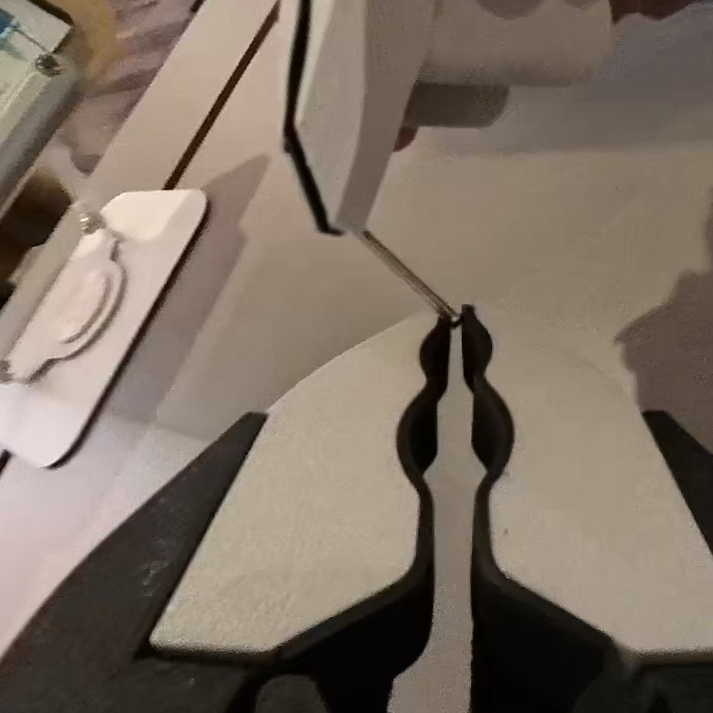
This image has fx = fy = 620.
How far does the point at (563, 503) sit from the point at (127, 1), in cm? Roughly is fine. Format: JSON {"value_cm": 458}
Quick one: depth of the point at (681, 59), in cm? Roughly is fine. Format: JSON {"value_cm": 27}
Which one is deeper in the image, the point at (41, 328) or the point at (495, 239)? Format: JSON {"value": "point at (41, 328)"}
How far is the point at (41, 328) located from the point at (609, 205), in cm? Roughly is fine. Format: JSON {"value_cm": 46}
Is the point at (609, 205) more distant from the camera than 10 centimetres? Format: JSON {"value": true}
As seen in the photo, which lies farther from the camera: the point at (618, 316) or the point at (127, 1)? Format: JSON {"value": "point at (127, 1)"}
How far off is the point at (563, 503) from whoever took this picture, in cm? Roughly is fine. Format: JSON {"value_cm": 8}
